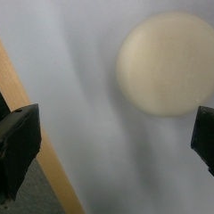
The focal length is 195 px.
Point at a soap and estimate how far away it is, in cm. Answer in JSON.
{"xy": [169, 63], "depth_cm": 11.4}
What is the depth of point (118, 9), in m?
0.142
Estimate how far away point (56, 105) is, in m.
0.167
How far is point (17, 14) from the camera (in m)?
0.148
